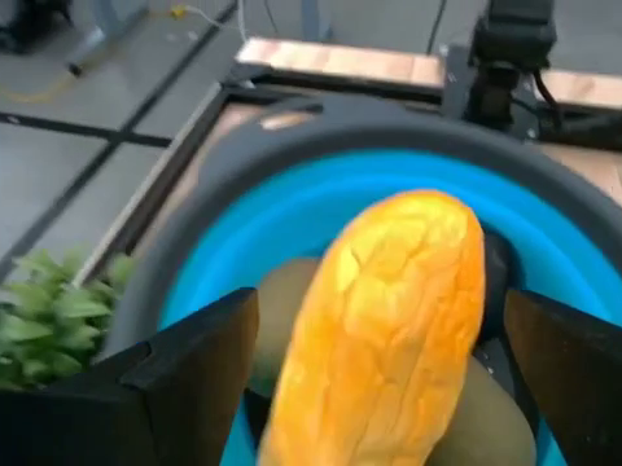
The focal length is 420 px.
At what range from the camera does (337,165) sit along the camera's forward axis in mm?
205

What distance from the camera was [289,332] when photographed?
16.7 cm

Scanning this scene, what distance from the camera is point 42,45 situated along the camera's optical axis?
8.454ft

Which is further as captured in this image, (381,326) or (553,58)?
(553,58)

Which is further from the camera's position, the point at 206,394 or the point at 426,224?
the point at 426,224

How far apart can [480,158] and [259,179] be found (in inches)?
4.12

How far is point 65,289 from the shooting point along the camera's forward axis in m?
0.28

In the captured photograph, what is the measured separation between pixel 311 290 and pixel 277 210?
7.2 centimetres

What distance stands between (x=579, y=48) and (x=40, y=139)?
282.6 cm

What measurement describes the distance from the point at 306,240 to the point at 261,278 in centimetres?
3.3

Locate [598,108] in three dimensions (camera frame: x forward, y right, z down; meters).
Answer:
(0.536, 0.390, -0.171)

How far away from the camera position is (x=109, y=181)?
1.83 m

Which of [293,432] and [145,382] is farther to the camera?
[293,432]

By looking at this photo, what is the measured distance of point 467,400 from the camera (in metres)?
0.15

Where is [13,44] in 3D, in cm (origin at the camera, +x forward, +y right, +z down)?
(247.4, -164.8, -104.9)

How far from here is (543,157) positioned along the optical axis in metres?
0.18

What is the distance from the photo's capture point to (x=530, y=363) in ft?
0.30

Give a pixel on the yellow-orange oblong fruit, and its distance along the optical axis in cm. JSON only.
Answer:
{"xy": [382, 337], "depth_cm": 11.4}
